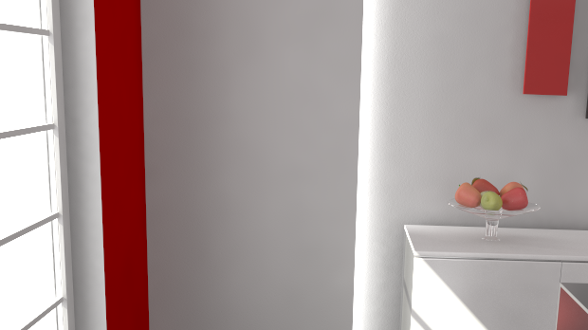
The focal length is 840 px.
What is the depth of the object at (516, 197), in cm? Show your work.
Endpoints: (514, 181), (514, 210)
Real size ≈ 12.4 cm
Size in pixels = 210 - 181 = 29 px
Depth = focal length · real size / size in pixels = 840 · 12.4 / 29 = 359.2 cm
